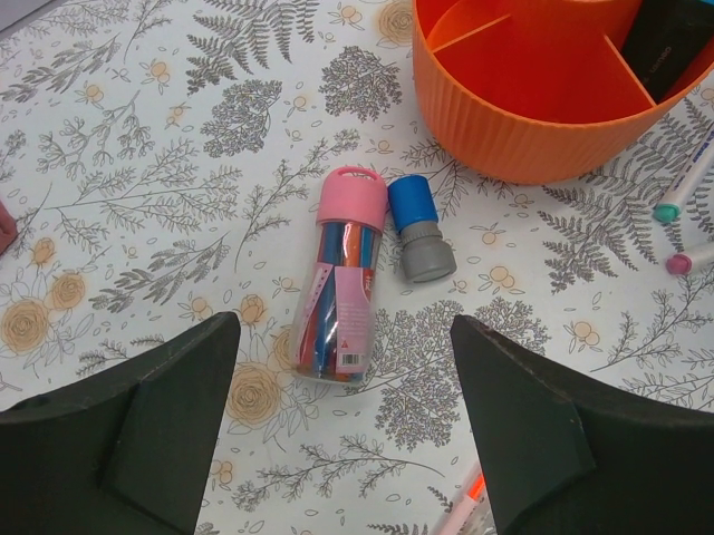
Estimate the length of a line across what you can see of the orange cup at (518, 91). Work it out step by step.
Real size ≈ 12.9 cm
Edges: (416, 91), (688, 91)
Size in the image = 688 − 416 = 272 px
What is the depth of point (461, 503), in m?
0.25
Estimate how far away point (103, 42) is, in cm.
35.7
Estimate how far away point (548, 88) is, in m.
0.24
